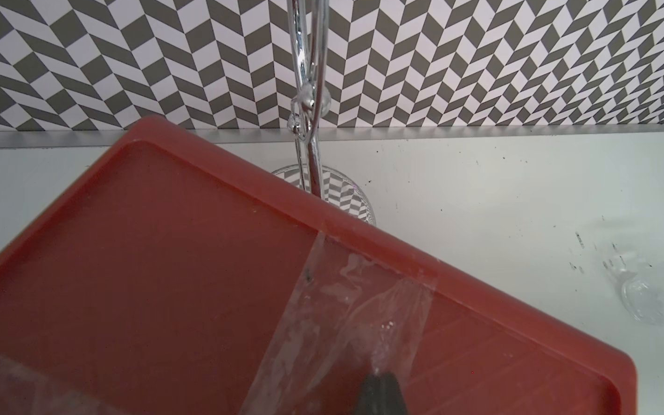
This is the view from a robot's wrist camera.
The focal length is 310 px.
The spot at pixel 611,237 appears at a camera distance of 42.9 cm.
The distance from the camera to the cabinet located at 178,268 is 11.0 cm.
Between the spot at pixel 204,88 and the spot at pixel 469,411, the one lying at greater depth is the spot at pixel 204,88.
From where the picture was taken, the spot at pixel 260,378 is about 10.1 cm away.
The depth of the spot at pixel 358,148 is 42.8 cm.
